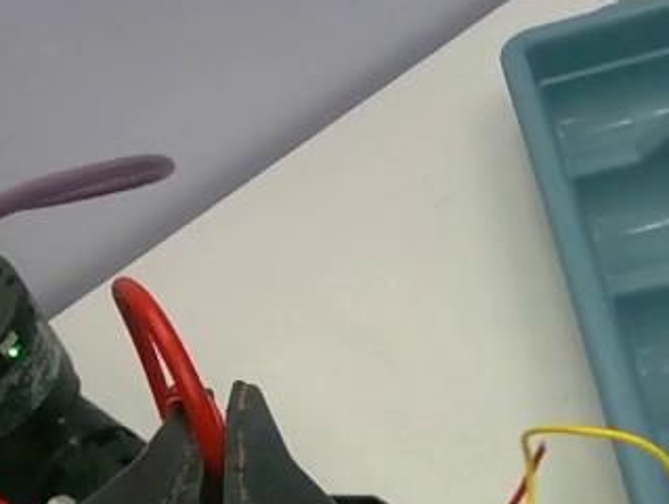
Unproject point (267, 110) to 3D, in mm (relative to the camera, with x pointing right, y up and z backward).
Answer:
(-68, 141, -836)

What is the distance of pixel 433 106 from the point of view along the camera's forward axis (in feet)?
2.728

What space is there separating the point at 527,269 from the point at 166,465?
574 millimetres

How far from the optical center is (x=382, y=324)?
649 mm

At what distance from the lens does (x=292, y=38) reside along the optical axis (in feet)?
2.671

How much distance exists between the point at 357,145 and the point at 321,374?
277 mm

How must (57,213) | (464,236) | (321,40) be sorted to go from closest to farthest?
(464,236) → (57,213) → (321,40)

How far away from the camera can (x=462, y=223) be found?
2.310 ft

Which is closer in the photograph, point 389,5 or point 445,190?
point 445,190

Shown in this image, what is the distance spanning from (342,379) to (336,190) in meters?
0.222

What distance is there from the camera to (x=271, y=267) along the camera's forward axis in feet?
2.394

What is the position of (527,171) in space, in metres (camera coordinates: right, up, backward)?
(0.162, 0.068, -0.729)

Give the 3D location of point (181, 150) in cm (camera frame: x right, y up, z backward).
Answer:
(-14.9, 9.8, -79.9)

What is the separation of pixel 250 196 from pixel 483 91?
0.246 metres

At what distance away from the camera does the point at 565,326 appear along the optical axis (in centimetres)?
60.2

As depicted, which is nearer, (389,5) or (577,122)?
(577,122)

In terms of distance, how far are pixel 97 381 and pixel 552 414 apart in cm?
36.7

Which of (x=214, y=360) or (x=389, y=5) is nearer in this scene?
(x=214, y=360)

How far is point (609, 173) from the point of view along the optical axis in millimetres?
624

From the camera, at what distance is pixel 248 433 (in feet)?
0.369

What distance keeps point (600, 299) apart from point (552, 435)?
0.344 ft

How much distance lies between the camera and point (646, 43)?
69.5 centimetres

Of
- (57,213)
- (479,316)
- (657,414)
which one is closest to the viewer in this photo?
(657,414)
